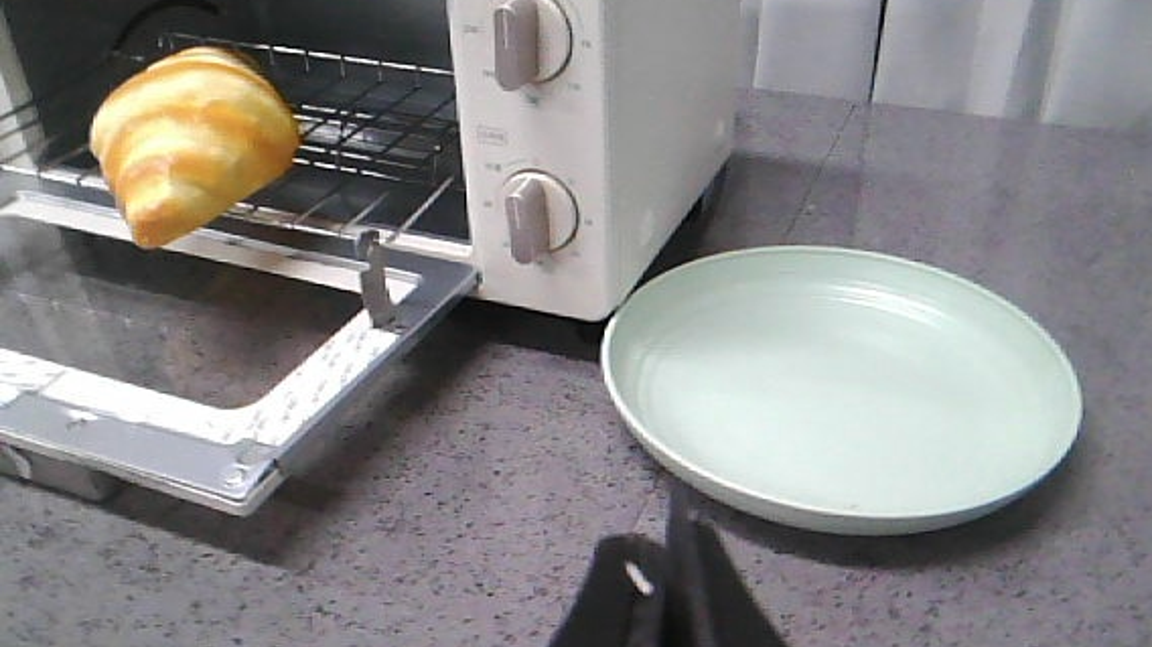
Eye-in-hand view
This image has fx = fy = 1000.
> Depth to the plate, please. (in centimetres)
around 44.1 centimetres
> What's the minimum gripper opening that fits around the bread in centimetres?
around 7.9 centimetres
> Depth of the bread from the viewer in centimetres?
around 40.6 centimetres
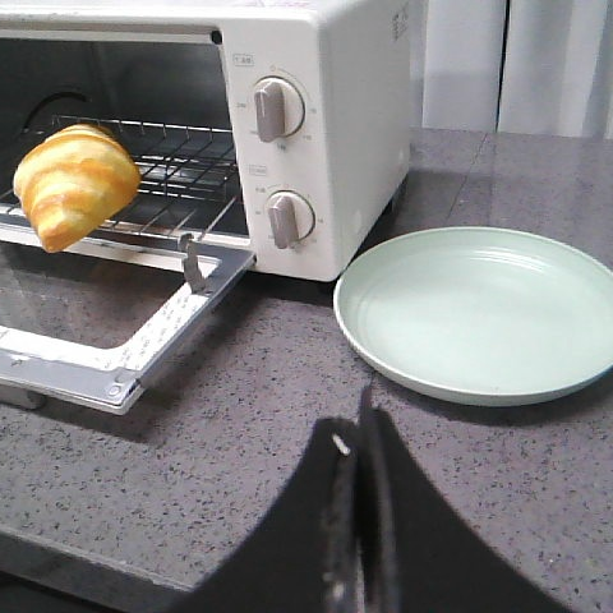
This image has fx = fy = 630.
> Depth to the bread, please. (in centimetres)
around 41.7 centimetres
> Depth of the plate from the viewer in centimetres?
around 44.5 centimetres
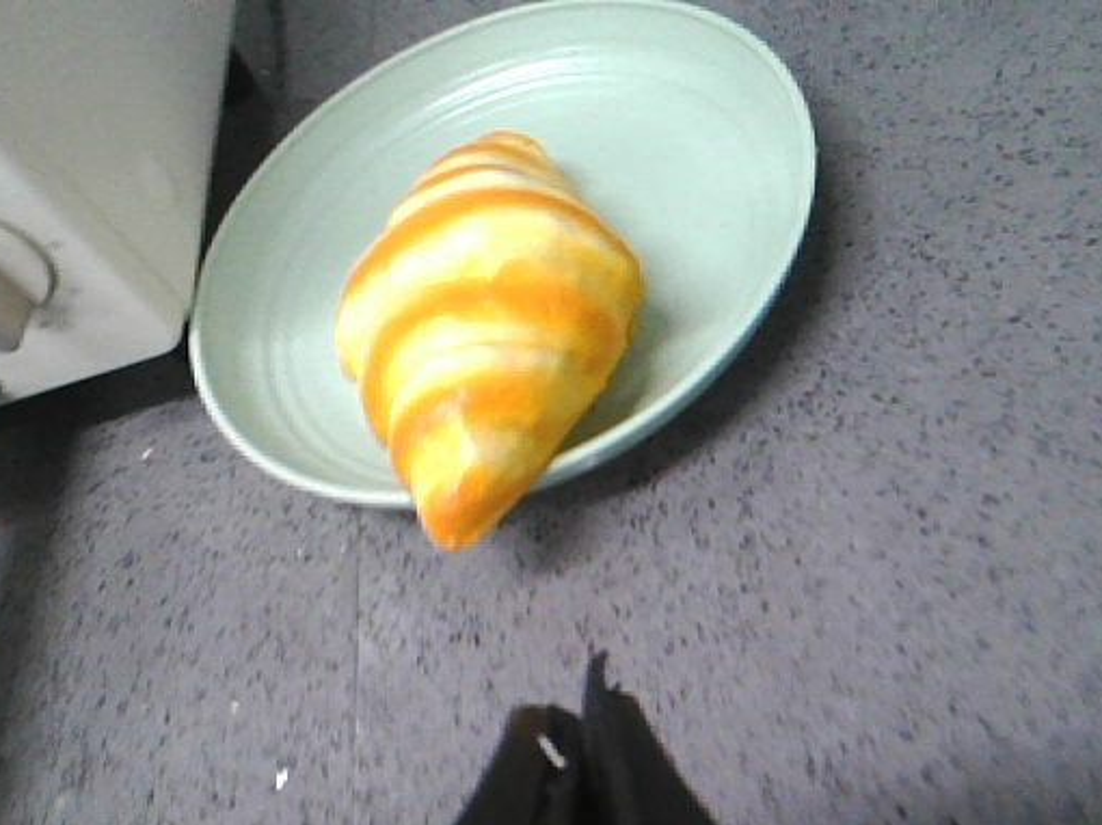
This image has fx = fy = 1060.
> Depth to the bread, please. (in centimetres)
around 25.0 centimetres
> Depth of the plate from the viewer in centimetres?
around 34.4 centimetres
